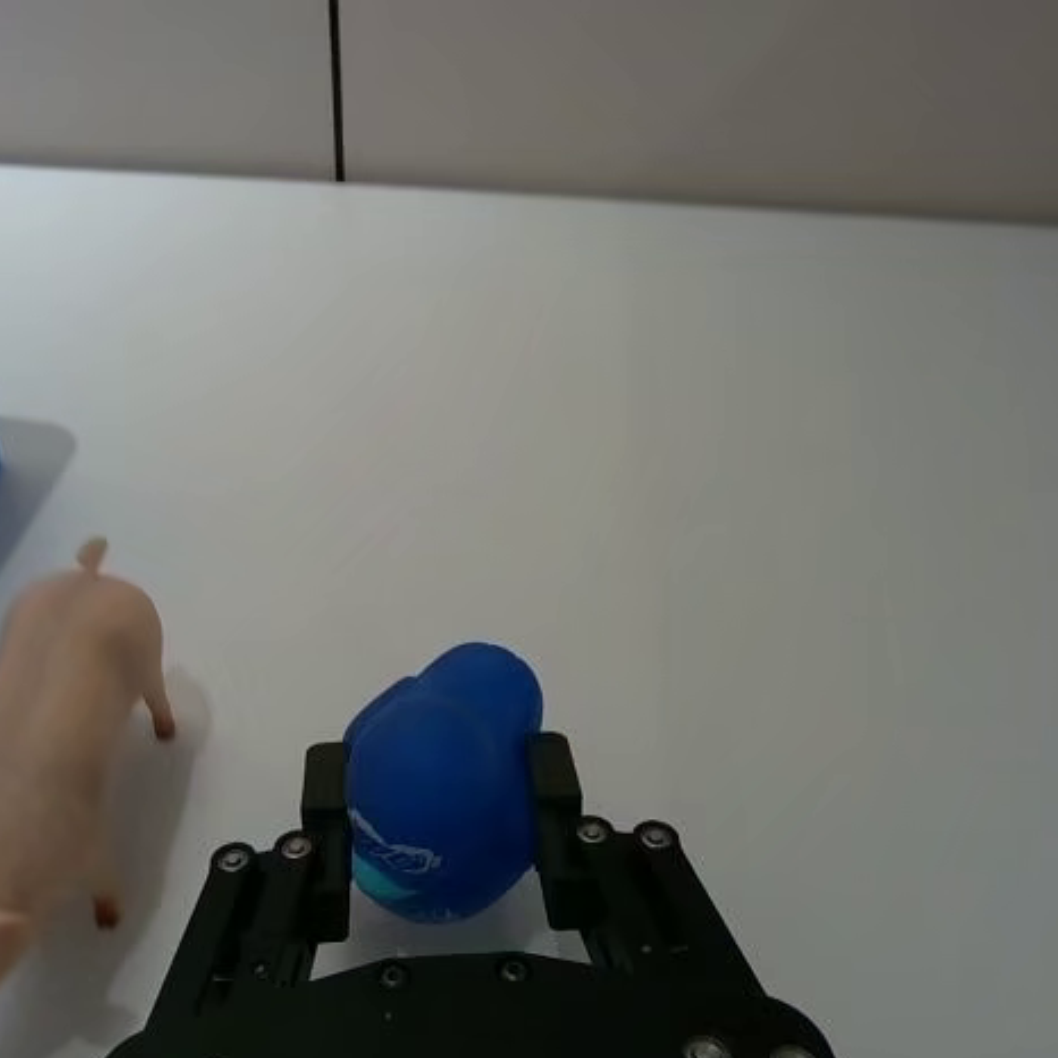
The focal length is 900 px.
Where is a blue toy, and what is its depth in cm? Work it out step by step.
Position in the image: (443, 720)
Opposite edges: (346, 783), (527, 783)
Apparent span = 527 - 346 = 181 px
Real span ≈ 3.3 cm
Distance from the camera = focal length · real span / apparent span = 900 · 3.3 / 181 = 16.4 cm
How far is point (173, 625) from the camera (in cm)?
23.4
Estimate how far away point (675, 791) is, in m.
0.202
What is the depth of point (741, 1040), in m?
0.099
